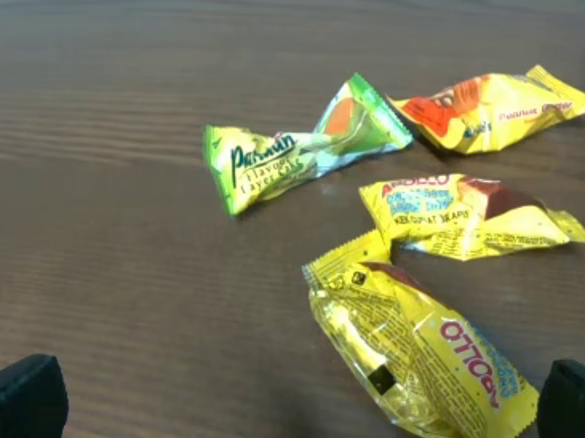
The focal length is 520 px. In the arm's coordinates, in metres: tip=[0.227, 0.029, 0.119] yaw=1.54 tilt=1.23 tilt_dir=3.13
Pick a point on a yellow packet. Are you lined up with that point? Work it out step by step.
Yellow packet: at (448, 387)
Going straight down, the gripper lands: below the image
Gap right in the image ≈ 0.054 m
Gap up in the image ≈ 0.047 m
Image right, in the arm's axes = (cos(yaw), sin(yaw)) = (cos(1.54), sin(1.54)) = (0.031, 1.000)
Image up, in the arm's axes = (-sin(yaw), cos(yaw)) = (-1.000, 0.031)
Move = gap right × image right + gap up × image up = 0.054 × (0.031, 1.000) + 0.047 × (-1.000, 0.031) = (-0.045, 0.055) m
Goal = tip + move = (0.227, 0.029) + (-0.045, 0.055) = (0.182, 0.084) m
Distance to move = √((-0.045)² + 0.055²) = 0.071 m
Lined up (within 0.02 m)? 0.071 ≥ 0.02, so no
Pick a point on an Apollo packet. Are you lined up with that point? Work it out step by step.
Apollo packet: at (494, 107)
Going straight down, the gripper lands: below the image
Gap right in the image ≈ 0.114 m
Gap up in the image ≈ 0.217 m
Image right, in the arm's axes = (cos(yaw), sin(yaw)) = (cos(1.54), sin(1.54)) = (0.031, 1.000)
Image up, in the arm's axes = (-sin(yaw), cos(yaw)) = (-1.000, 0.031)
Move = gap right × image right + gap up × image up = 0.114 × (0.031, 1.000) + 0.217 × (-1.000, 0.031) = (-0.213, 0.121) m
Goal = tip + move = (0.227, 0.029) + (-0.213, 0.121) = (0.014, 0.150) m
Distance to move = √((-0.213)² + 0.121²) = 0.245 m
Lined up (within 0.02 m)? 0.245 ≥ 0.02, so no
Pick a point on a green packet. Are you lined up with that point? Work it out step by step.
Green packet: at (259, 163)
Going straight down, the gripper lands: below the image
Gap right in the image ≈ -0.027 m
Gap up in the image ≈ 0.178 m
Image right, in the arm's axes = (cos(yaw), sin(yaw)) = (cos(1.54), sin(1.54)) = (0.031, 1.000)
Image up, in the arm's axes = (-sin(yaw), cos(yaw)) = (-1.000, 0.031)
Move = gap right × image right + gap up × image up = -0.027 × (0.031, 1.000) + 0.178 × (-1.000, 0.031) = (-0.179, -0.021) m
Goal = tip + move = (0.227, 0.029) + (-0.179, -0.021) = (0.048, 0.008) m
Distance to move = √((-0.179)² + (-0.021)²) = 0.180 m
Lined up (within 0.02 m)? 0.180 ≥ 0.02, so no
